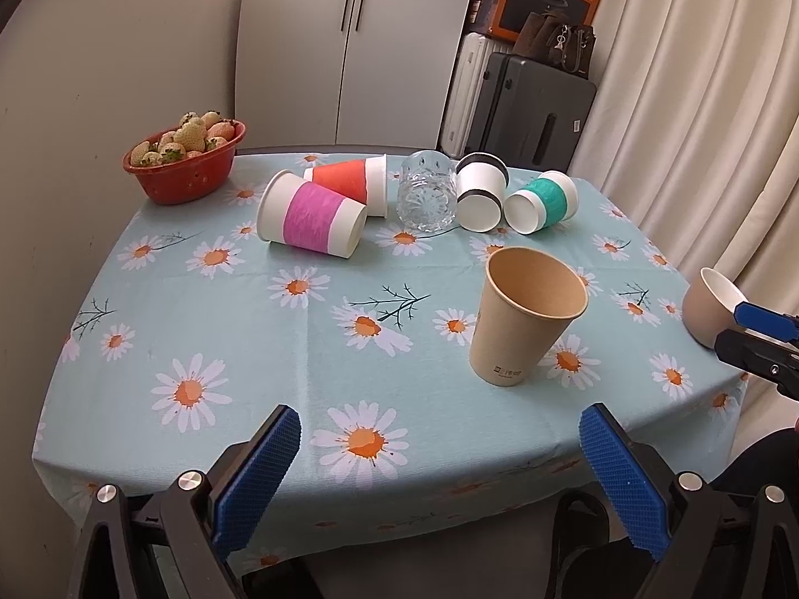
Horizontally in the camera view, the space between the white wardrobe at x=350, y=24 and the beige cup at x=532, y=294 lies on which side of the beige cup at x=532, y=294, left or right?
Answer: left
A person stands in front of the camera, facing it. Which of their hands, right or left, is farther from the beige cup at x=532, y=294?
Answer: right
